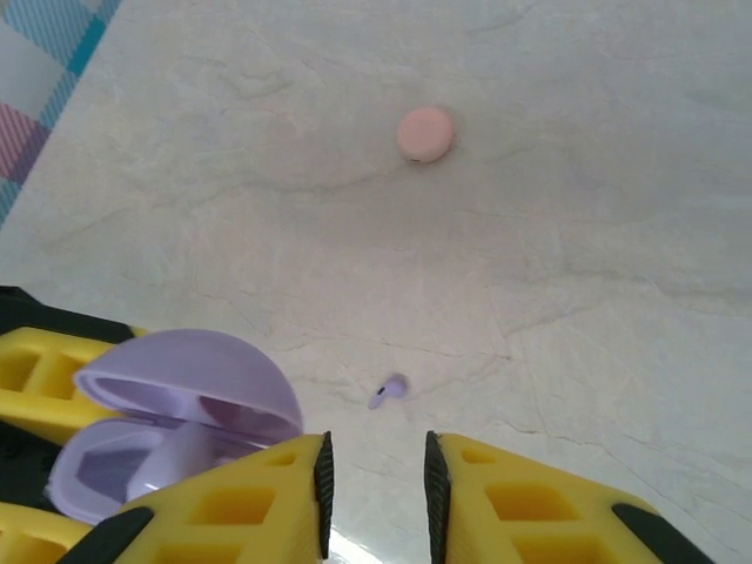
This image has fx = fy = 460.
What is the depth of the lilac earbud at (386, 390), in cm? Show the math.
True size ≈ 2.9 cm
Edges: (373, 396), (406, 382)
Size in pixels = √((406 − 373)² + (396 − 382)²) = 36 px
Depth = focal length × true size / size in pixels = 460 × 2.9 / 36 = 37.1 cm
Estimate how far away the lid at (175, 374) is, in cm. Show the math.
True size ≈ 4.0 cm
Edges: (97, 359), (296, 399)
Size in pixels = √((296 − 97)² + (399 − 359)²) = 203 px
Depth = focal length × true size / size in pixels = 460 × 4.0 / 203 = 9.1 cm
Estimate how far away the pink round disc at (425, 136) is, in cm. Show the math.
True size ≈ 5.0 cm
Edges: (425, 107), (425, 162)
Size in pixels = 162 − 107 = 55 px
Depth = focal length × true size / size in pixels = 460 × 5.0 / 55 = 41.8 cm
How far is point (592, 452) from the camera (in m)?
0.313
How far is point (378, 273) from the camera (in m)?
0.397
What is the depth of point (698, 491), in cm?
29.0
